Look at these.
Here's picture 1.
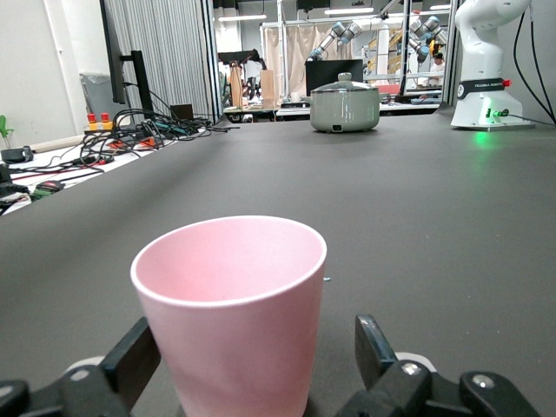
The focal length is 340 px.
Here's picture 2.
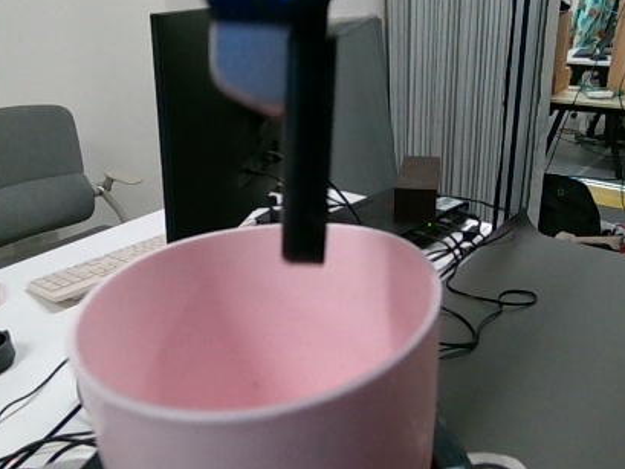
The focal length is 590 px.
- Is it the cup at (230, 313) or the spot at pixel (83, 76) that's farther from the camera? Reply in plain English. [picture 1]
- That would be the spot at pixel (83, 76).
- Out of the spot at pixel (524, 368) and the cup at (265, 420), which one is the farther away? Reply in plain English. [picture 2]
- The spot at pixel (524, 368) sits farther back.
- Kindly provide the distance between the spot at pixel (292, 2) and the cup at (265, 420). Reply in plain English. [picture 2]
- ~7.4cm
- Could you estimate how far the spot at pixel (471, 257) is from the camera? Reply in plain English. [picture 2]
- Depth: 110.4cm.
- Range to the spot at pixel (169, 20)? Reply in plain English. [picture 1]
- Estimated at 264.6cm.
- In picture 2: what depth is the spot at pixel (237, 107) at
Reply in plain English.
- Roughly 85.2cm.
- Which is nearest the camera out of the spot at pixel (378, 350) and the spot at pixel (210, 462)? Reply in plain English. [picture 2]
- The spot at pixel (210, 462) is in front.
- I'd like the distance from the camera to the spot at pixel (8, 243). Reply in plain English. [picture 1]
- Roughly 37.0cm from the viewpoint.
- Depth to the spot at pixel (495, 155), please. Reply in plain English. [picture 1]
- Close to 67.2cm.
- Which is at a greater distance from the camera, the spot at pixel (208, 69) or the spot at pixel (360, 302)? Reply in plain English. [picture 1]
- The farther one is the spot at pixel (208, 69).
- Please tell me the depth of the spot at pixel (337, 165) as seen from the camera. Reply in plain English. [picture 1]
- About 66.5cm from the camera.
